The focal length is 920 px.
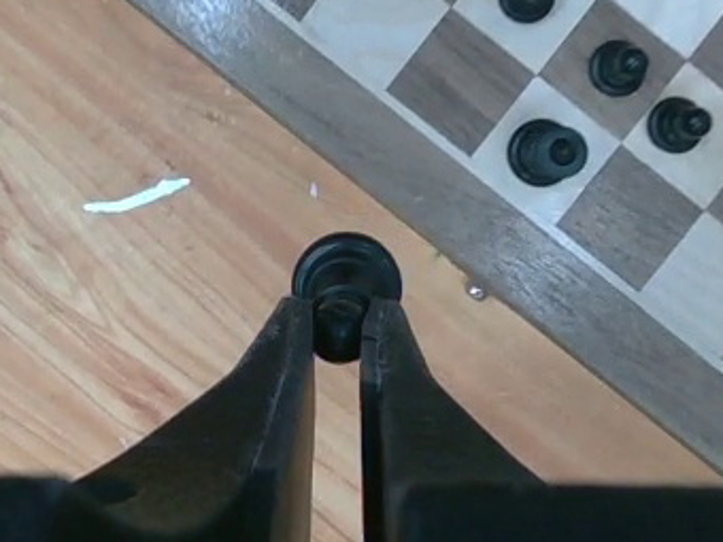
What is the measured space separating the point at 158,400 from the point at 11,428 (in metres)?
0.05

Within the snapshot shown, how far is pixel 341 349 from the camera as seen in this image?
129 mm

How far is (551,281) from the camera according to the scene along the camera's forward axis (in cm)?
26.0

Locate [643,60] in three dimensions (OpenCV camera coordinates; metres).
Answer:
(0.077, -0.058, 0.244)

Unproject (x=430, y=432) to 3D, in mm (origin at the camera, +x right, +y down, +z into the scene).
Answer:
(7, 15, 90)

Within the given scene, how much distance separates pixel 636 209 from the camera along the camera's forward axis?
0.843ft

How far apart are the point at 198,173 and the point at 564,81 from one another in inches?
4.52

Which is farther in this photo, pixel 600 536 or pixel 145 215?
pixel 145 215

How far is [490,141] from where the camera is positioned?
0.839ft

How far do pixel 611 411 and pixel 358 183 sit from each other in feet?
0.36

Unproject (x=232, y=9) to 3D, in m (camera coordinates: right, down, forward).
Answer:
(-0.036, -0.074, 0.254)

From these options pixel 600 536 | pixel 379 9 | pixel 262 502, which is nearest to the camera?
pixel 600 536

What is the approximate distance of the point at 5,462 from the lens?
29.6 cm

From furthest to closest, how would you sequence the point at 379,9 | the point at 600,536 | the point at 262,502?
the point at 379,9 → the point at 262,502 → the point at 600,536

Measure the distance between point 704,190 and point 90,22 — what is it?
0.19 m

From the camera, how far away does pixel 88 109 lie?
28.4 centimetres

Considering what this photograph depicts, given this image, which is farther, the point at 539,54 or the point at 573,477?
the point at 573,477

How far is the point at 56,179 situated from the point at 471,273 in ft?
0.43

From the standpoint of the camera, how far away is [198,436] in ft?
0.29

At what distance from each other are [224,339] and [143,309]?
2.7 cm

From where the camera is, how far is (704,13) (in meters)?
0.25

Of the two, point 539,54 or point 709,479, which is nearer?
point 539,54

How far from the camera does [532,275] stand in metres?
0.26
